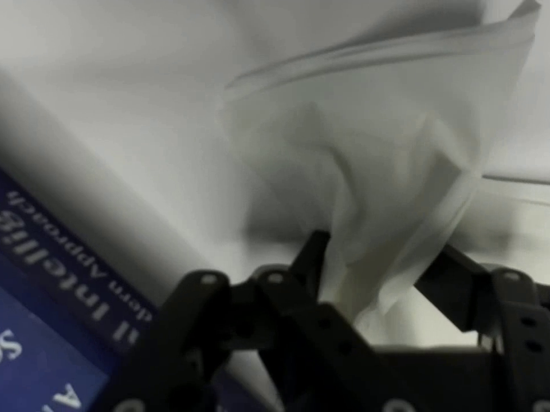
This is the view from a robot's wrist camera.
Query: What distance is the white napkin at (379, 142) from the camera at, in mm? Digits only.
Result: 154
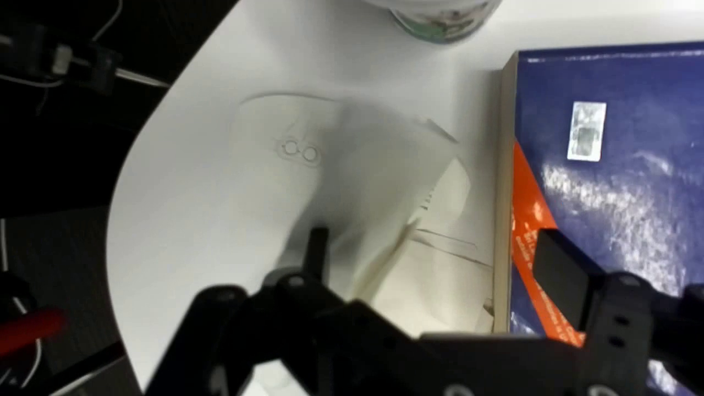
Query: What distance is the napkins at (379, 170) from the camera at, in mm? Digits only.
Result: 245
